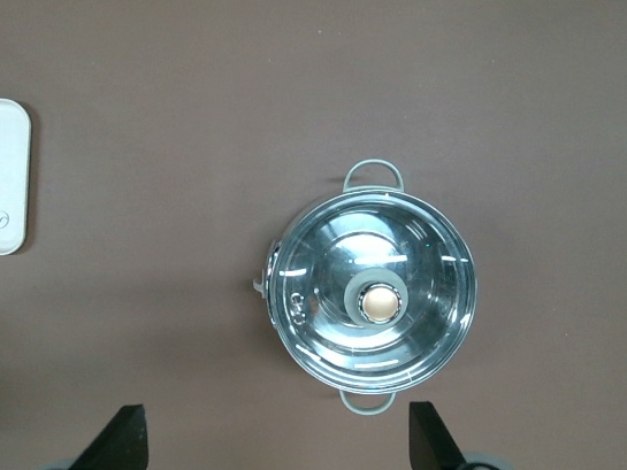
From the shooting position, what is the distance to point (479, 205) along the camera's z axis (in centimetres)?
64.3

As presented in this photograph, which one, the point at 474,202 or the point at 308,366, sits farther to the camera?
the point at 474,202

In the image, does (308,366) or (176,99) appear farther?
(176,99)

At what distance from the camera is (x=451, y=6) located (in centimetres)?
62.7

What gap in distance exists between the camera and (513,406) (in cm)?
66.1

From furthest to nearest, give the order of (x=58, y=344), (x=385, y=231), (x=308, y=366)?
(x=58, y=344), (x=385, y=231), (x=308, y=366)

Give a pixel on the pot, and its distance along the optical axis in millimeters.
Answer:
[373, 297], 463 millimeters

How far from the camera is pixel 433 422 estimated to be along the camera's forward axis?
0.130 meters

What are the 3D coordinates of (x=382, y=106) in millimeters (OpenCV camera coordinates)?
(97, -181, 633)

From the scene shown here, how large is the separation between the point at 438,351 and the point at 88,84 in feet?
1.945

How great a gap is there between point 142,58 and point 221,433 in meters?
0.556

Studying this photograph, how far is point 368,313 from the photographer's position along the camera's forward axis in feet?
1.524

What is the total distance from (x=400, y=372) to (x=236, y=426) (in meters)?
0.275

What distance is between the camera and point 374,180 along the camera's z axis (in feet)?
2.097

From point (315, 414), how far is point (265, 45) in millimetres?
538

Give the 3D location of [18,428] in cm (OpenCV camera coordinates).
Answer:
(-44.1, 29.0, 64.6)

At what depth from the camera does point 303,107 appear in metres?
0.631

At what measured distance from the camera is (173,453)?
65.4 centimetres
